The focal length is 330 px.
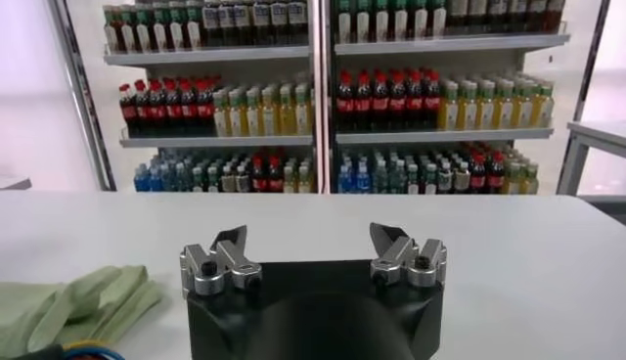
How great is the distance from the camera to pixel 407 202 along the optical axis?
0.567 metres

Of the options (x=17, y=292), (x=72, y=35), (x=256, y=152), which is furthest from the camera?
(x=72, y=35)

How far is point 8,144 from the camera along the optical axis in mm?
2252

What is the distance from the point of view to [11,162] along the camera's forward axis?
230.4cm

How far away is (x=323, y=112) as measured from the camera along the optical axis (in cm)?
126.9

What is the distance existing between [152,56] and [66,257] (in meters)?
1.184

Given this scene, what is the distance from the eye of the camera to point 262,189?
1518 mm

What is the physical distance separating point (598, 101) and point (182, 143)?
2238mm

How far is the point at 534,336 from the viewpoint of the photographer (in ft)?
0.980

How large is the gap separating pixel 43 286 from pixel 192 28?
1.256 m

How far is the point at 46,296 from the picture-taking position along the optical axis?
1.164ft

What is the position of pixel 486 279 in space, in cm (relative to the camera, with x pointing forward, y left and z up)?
(37.3, -19.6, -11.0)

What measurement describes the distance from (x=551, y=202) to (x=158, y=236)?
64.0cm

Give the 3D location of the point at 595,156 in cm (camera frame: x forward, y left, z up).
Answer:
(195.1, -169.0, 17.0)

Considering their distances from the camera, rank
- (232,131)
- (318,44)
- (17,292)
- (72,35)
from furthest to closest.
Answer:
1. (72,35)
2. (232,131)
3. (318,44)
4. (17,292)

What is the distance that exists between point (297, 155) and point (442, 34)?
2.733ft

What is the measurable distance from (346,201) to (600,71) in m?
2.013

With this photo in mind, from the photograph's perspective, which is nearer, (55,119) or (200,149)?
(200,149)

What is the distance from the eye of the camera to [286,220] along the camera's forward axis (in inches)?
20.13

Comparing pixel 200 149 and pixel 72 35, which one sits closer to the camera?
pixel 200 149

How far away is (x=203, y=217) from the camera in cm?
53.1

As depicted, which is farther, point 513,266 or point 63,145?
point 63,145

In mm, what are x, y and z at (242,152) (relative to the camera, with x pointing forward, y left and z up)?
(1733, 399, 170)
